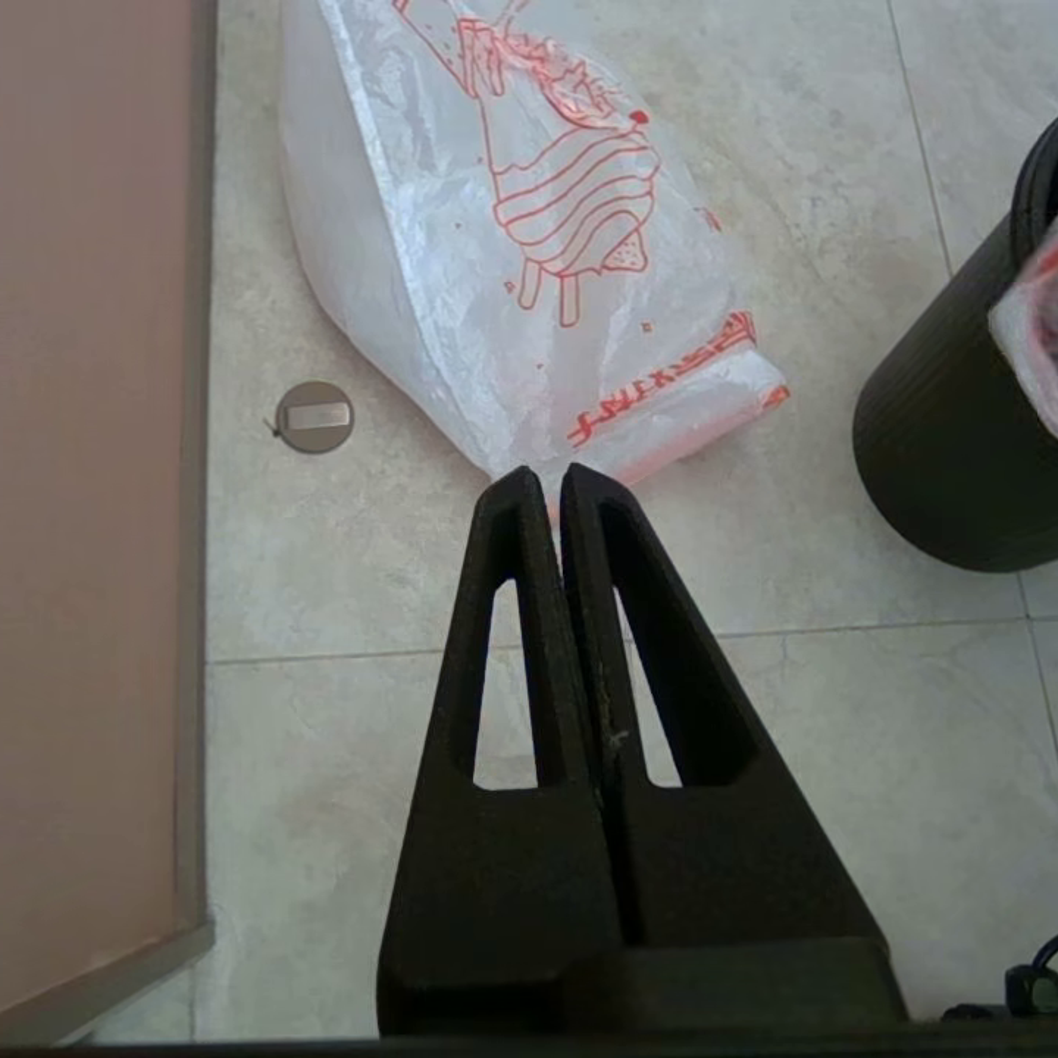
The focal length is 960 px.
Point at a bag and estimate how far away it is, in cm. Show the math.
Pixel: (503, 222)
Edge pixels: (331, 316), (662, 132)
Apparent size = √((662 − 331)² + (316 − 132)²) = 379 px
Physical size ≈ 28.3 cm
Depth = focal length × physical size / apparent size = 960 × 28.3 / 379 = 71.7 cm
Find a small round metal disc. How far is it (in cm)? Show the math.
Pixel: (313, 409)
Edge pixels: (276, 417), (351, 417)
Apparent size = 351 − 276 = 75 px
Physical size ≈ 5.7 cm
Depth = focal length × physical size / apparent size = 960 × 5.7 / 75 = 73.0 cm
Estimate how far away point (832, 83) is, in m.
0.875
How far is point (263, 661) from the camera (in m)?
0.663
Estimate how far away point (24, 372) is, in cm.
44.5
